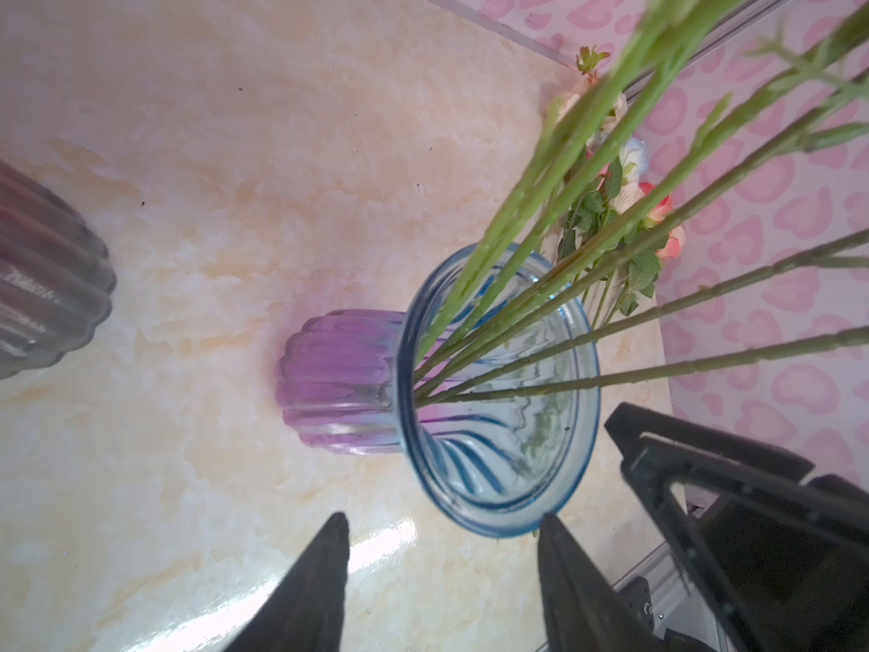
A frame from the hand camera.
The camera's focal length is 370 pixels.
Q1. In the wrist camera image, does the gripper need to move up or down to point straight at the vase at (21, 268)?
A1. up

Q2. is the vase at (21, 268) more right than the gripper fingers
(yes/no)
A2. no

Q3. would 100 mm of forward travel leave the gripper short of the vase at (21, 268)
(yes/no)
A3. no

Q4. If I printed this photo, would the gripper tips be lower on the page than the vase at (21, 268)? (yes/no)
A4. yes

